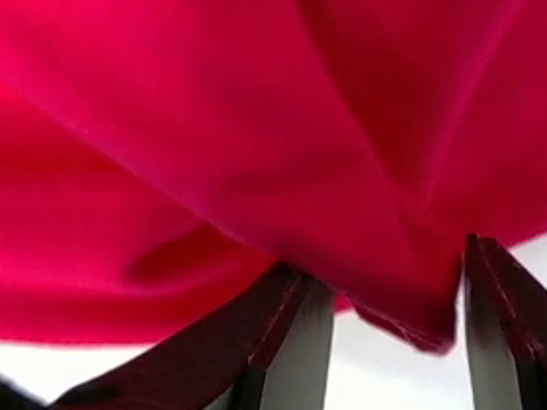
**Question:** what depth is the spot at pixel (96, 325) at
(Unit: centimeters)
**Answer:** Approximately 17.8 cm.

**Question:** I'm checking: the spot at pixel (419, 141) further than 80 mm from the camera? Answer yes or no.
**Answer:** yes

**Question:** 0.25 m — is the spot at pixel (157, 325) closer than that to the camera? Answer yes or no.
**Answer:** yes

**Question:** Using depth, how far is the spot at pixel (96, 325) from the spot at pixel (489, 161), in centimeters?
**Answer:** I'd say 9.3 cm.

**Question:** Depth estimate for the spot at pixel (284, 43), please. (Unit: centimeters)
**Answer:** 14.3 cm from the camera.

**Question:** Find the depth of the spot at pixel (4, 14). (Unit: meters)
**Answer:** The spot at pixel (4, 14) sits about 0.141 m away.

